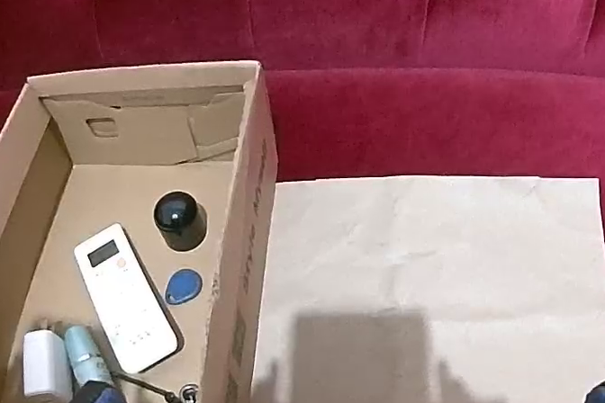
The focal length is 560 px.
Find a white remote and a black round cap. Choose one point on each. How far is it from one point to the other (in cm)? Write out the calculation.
White remote: at (124, 297), depth ≈ 39.3 cm
Black round cap: at (178, 219), depth ≈ 41.6 cm
Offset in the image plane ≈ 7.1 cm
Depth offset = 41.6 - 39.3 = 2.3 cm
Total distance = √(offset in the image plane² + depth offset²) = √(7.1² + 2.3²) = 7.5 cm
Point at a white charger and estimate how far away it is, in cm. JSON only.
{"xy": [43, 362], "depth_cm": 34.4}
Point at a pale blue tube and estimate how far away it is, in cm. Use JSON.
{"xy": [86, 353], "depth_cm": 36.8}
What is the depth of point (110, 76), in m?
0.403
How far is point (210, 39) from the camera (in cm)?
55.8
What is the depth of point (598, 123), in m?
0.514
